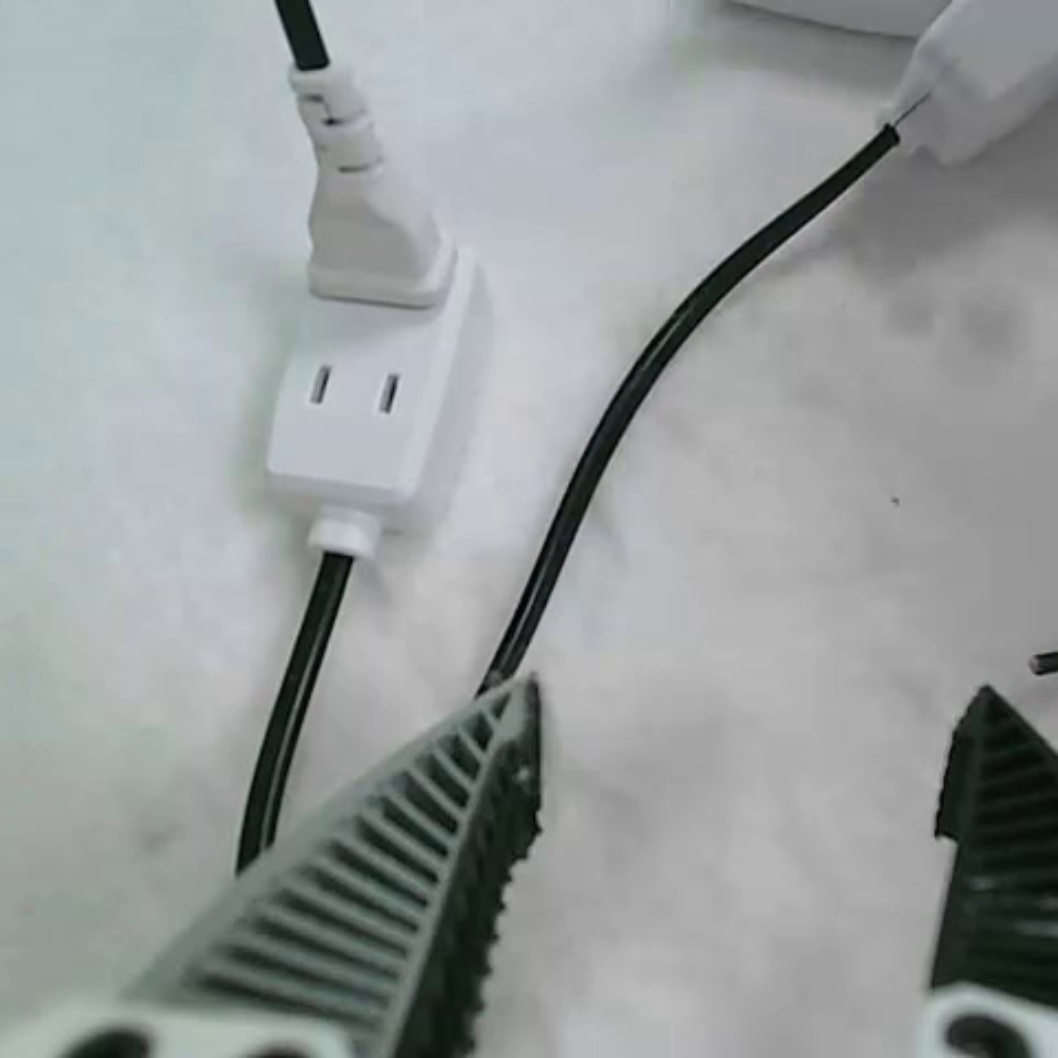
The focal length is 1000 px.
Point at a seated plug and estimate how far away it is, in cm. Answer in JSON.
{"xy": [362, 219], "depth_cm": 13.7}
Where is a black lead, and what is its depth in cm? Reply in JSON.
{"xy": [600, 441], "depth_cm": 16.3}
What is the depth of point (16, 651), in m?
0.167
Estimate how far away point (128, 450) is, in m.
0.173
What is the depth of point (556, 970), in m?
0.152
